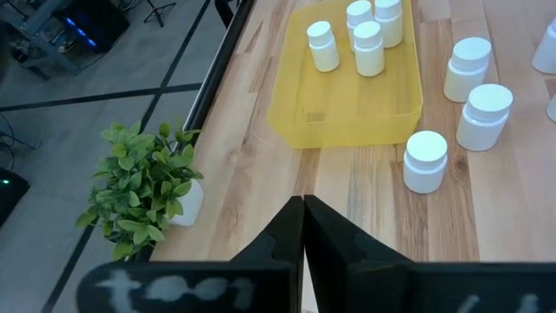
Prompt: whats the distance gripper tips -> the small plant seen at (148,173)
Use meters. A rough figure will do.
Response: Approximately 0.27 m.

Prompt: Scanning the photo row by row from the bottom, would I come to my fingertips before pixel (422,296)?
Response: No.

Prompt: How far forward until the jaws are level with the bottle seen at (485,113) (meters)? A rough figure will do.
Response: Approximately 0.17 m.

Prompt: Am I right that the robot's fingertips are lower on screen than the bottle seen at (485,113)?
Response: Yes.

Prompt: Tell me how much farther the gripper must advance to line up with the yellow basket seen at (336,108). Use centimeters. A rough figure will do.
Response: Approximately 33 cm.

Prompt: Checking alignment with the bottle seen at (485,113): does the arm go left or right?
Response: Right.

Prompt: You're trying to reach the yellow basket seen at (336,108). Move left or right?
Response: Right.

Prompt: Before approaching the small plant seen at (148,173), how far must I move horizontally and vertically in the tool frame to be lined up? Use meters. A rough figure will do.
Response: Left: 0.16 m / down: 0.07 m.

